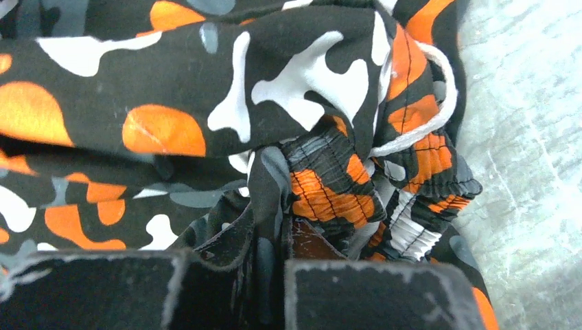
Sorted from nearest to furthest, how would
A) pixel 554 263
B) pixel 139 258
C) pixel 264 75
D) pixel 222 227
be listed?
pixel 139 258, pixel 264 75, pixel 222 227, pixel 554 263

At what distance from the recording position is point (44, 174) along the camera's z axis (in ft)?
0.442

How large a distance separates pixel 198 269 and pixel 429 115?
3.90 inches

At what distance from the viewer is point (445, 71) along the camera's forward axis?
110 millimetres

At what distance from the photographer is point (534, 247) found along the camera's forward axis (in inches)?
5.92

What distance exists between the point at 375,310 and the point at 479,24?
0.142 meters

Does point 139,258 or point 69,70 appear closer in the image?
point 139,258

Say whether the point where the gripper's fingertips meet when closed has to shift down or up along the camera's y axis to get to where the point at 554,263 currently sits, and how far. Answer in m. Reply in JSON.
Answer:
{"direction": "down", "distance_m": 0.033}

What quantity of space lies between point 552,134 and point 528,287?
0.082 m

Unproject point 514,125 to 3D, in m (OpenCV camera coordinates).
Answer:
(0.104, -0.019, 0.136)

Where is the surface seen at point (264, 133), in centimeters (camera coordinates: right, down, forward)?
(-0.9, -1.2, 10.7)

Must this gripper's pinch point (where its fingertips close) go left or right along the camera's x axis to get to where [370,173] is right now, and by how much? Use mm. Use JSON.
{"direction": "right", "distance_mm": 39}

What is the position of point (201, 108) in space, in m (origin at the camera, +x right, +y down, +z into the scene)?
(-0.031, -0.020, 0.103)

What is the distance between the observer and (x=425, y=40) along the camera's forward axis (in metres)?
0.120

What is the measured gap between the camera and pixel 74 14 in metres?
0.131

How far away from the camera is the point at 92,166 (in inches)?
5.23

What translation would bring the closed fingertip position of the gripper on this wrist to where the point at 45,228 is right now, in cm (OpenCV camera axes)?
(-11.9, 1.4, 0.0)

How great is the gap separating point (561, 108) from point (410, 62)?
0.086 meters

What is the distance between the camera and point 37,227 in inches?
5.88

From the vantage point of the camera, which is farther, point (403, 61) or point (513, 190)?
point (513, 190)

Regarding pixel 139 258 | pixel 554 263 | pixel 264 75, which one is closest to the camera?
pixel 139 258

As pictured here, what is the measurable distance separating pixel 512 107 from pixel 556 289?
103 mm

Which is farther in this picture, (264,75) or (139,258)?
(264,75)

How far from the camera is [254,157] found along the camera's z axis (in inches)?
4.31

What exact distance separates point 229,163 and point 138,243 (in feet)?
0.217

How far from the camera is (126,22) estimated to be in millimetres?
130

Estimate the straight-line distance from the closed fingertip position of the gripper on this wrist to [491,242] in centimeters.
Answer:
11.2
